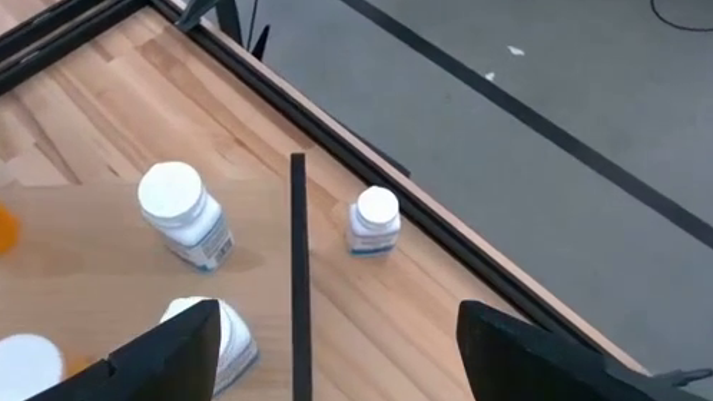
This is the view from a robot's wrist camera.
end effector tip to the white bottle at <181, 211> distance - 187 mm
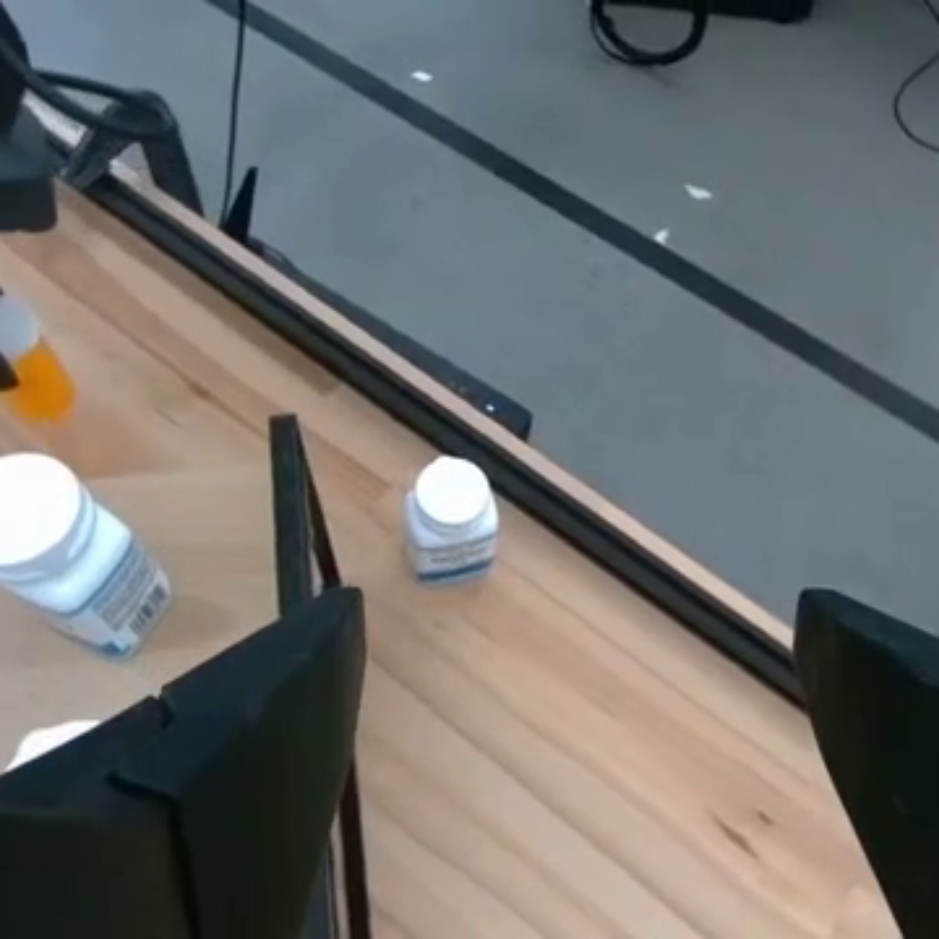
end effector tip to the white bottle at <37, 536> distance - 215 mm
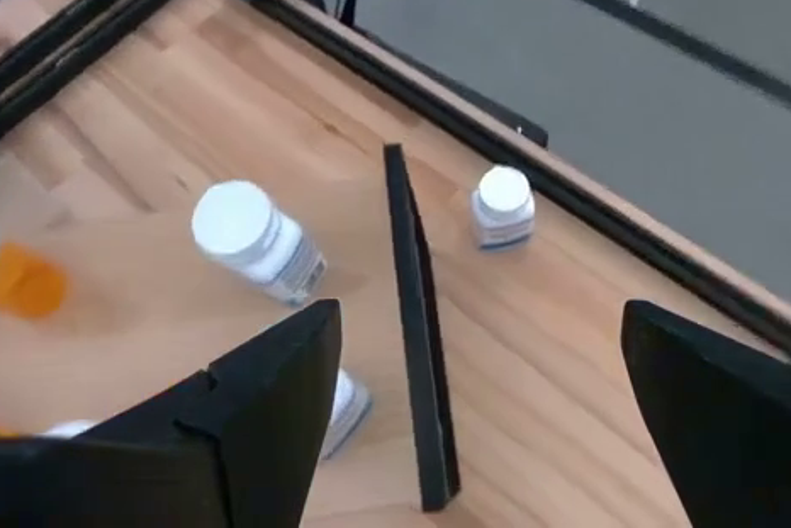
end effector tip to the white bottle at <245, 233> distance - 183 mm
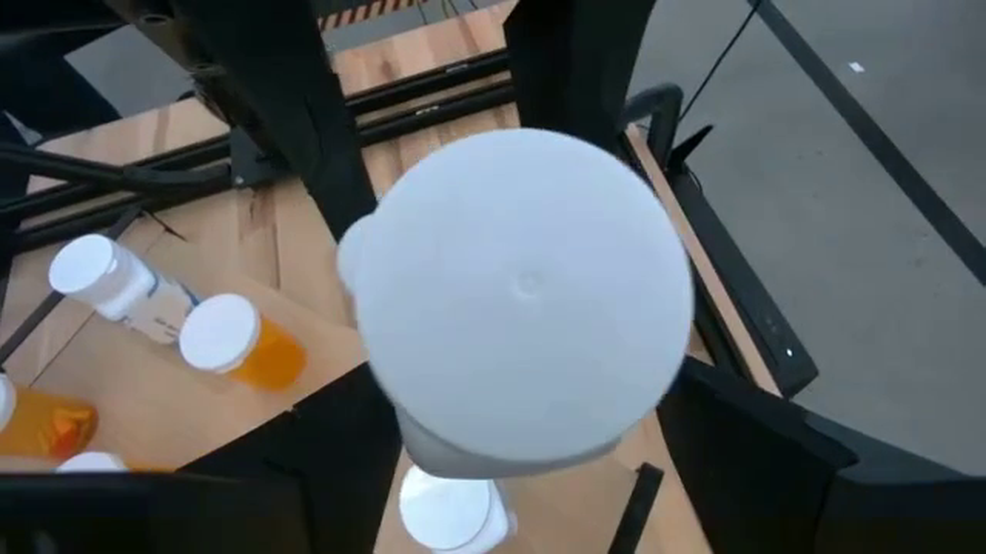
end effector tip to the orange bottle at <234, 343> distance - 222 mm
